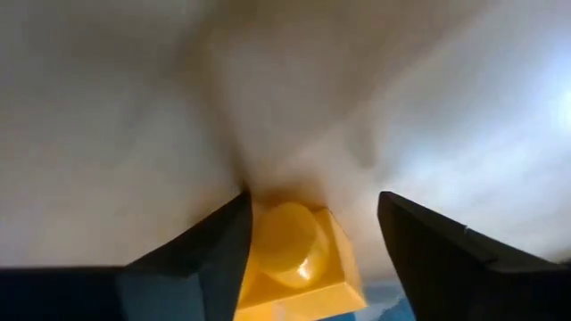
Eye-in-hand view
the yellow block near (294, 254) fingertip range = 2 centimetres
